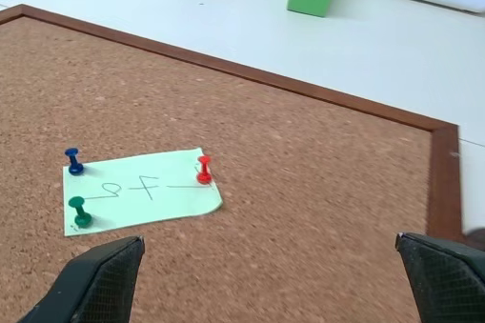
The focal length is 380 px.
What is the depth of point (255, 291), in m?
0.16
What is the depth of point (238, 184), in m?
0.20
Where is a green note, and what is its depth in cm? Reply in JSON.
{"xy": [144, 189], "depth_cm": 19.3}
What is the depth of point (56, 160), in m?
0.20
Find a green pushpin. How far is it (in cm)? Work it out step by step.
Position in the image: (84, 218)
Opposite edges: (73, 197), (86, 226)
Apparent size = sqrt((86 - 73)^2 + (226 - 197)^2) = 32 px
True size ≈ 1.5 cm
Distance = focal length * true size / apparent size = 380 * 1.5 / 32 = 17.8 cm
